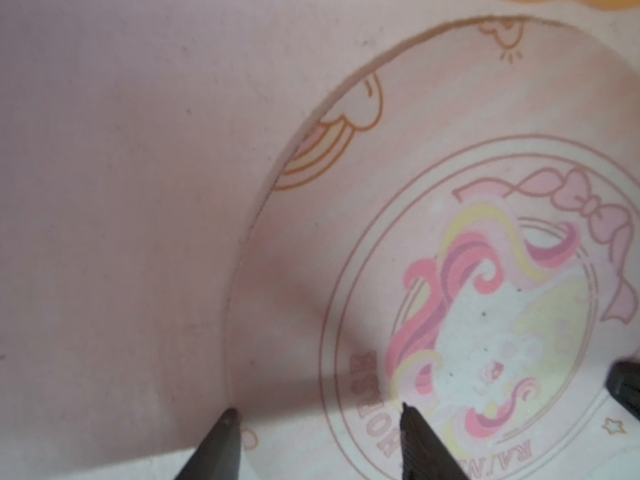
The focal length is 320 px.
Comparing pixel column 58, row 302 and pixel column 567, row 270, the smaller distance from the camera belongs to pixel column 58, row 302.
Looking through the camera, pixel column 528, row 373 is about 116 mm away.
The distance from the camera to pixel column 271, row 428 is 96 mm.
